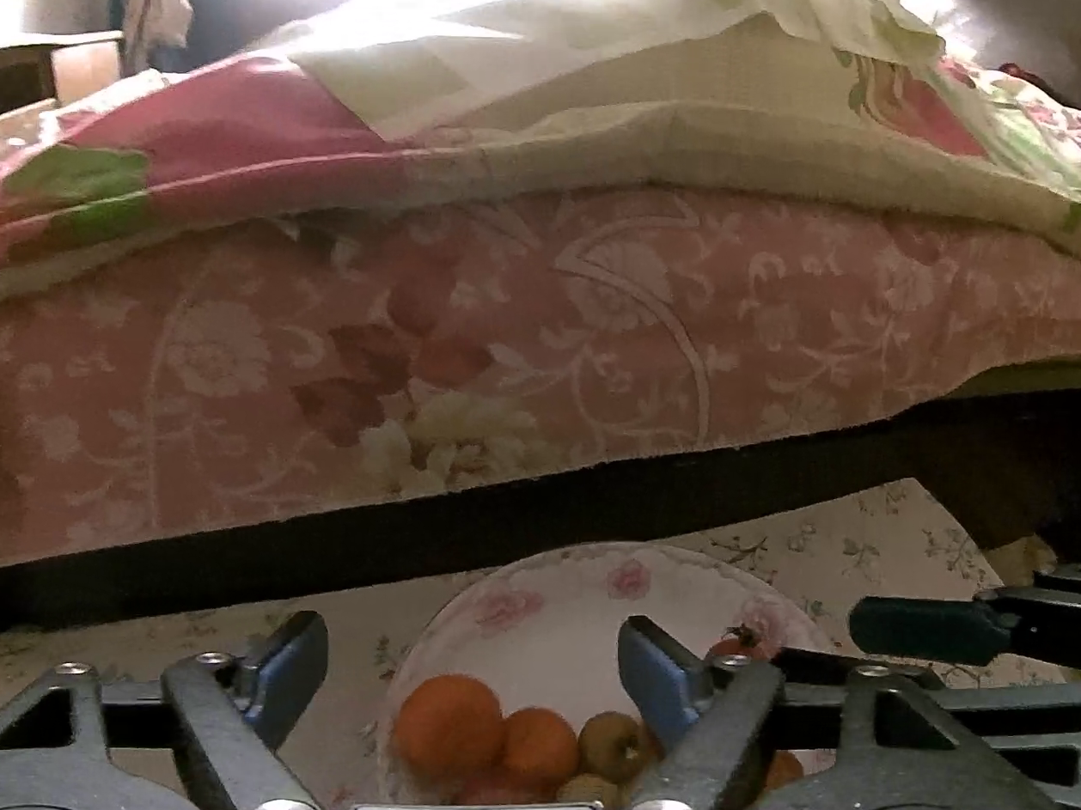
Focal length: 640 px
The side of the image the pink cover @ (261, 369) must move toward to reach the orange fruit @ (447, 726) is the right.
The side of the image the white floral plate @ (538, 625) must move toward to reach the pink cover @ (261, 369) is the left.
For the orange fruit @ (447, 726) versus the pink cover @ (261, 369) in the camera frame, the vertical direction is down.
